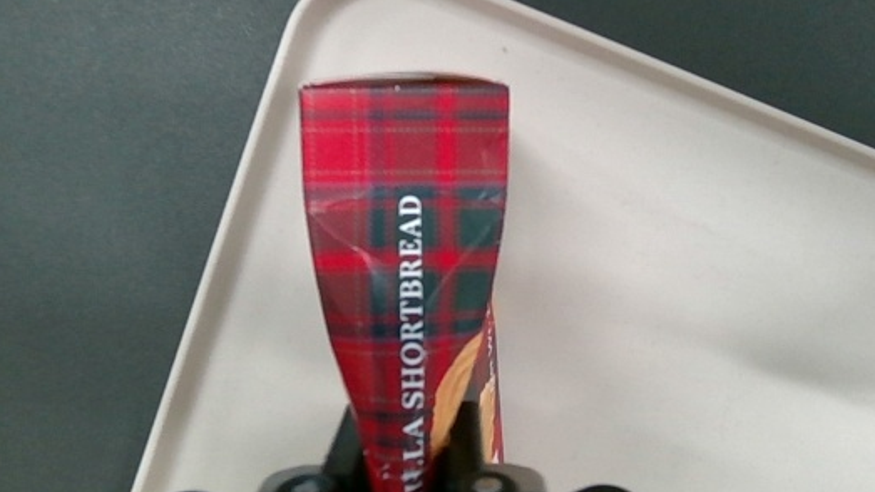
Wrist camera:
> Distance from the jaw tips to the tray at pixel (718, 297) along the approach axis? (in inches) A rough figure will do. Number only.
3
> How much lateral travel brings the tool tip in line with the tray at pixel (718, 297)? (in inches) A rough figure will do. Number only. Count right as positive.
4
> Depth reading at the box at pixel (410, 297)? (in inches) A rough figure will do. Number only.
4
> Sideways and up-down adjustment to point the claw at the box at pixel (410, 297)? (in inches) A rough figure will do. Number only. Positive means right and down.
(0, -2)
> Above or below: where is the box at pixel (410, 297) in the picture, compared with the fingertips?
above
